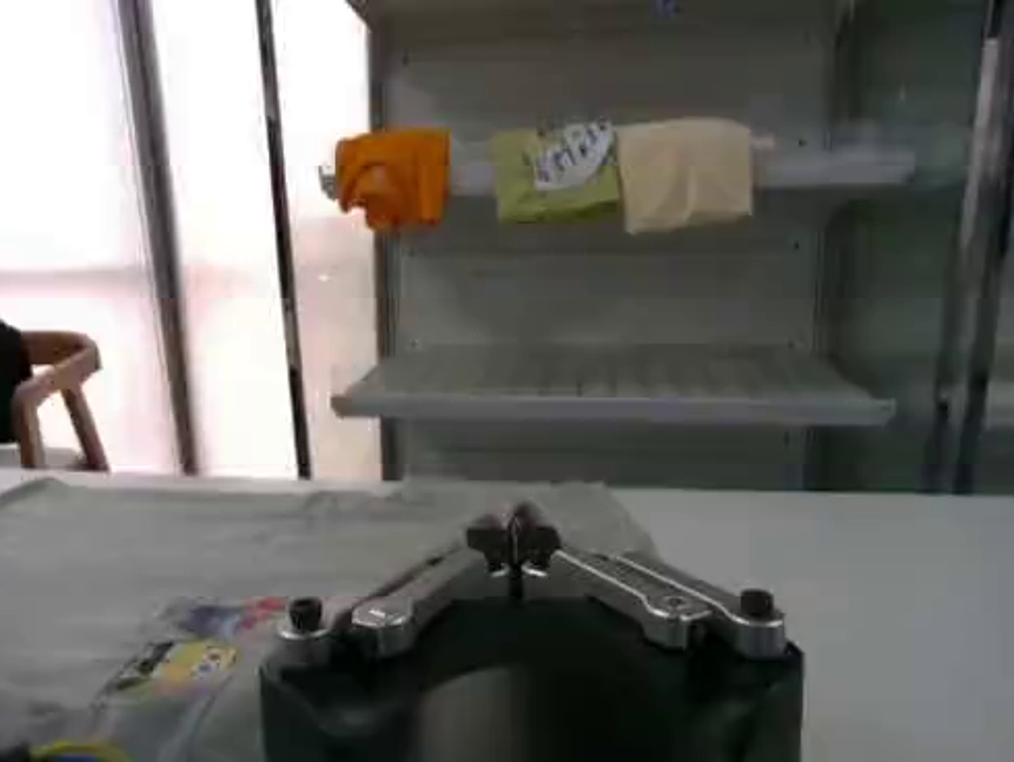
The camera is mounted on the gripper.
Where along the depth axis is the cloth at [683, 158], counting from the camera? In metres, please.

1.016 metres

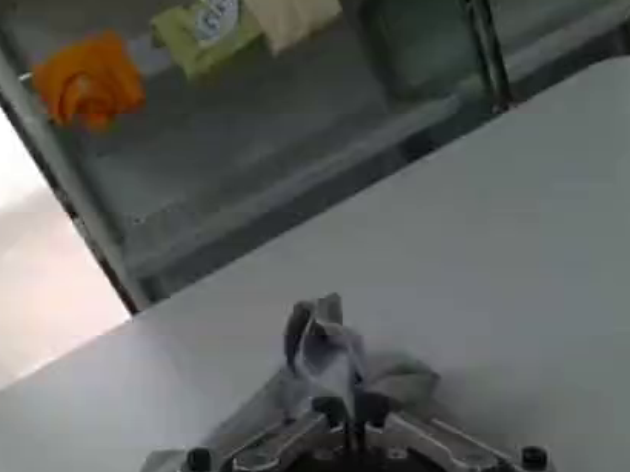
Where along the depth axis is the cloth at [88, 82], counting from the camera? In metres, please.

0.973 metres

